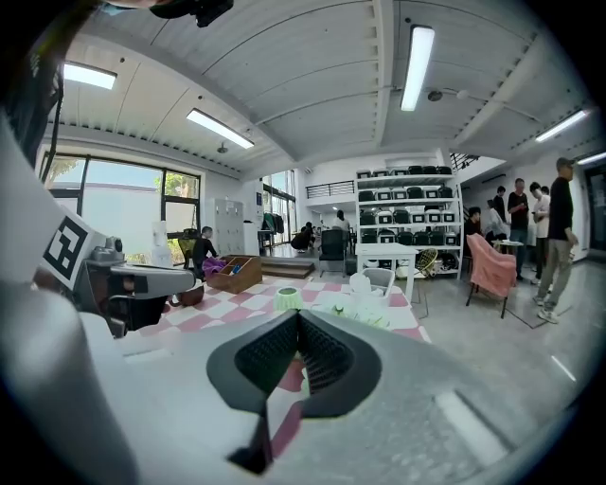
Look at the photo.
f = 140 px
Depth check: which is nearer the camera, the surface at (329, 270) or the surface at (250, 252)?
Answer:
the surface at (329, 270)
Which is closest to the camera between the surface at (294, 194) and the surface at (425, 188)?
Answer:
the surface at (425, 188)
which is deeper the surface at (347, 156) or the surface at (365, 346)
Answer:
the surface at (347, 156)
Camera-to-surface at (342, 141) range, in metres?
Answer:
2.72 m
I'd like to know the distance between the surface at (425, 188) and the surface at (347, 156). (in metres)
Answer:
1.81 m
